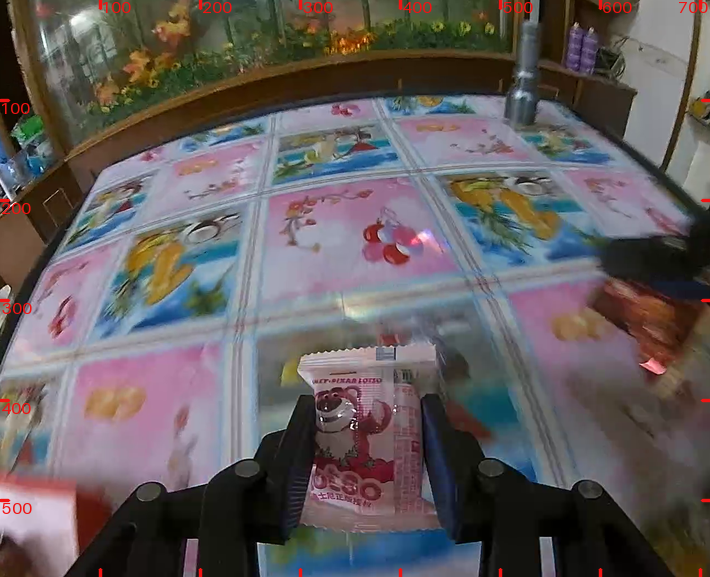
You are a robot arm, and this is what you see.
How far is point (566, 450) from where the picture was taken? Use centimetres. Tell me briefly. 12.1 centimeters.
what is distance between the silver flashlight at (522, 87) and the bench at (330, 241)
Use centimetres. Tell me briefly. Around 35.7 centimeters, point to point.
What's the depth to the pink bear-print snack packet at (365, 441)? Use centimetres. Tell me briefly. That's 9.3 centimeters.
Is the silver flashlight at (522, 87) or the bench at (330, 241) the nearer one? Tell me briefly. It's the bench.
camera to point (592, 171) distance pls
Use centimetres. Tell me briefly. Estimated at 29.5 centimeters.
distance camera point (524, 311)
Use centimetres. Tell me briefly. Close to 17.7 centimeters.
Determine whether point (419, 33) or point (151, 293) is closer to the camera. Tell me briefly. The closer one is point (151, 293).
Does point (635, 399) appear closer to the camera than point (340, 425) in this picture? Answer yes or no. No.
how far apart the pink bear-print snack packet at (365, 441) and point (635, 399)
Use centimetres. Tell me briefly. About 15.4 centimeters apart.
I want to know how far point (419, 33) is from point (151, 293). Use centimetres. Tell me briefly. approx 126.1 centimeters
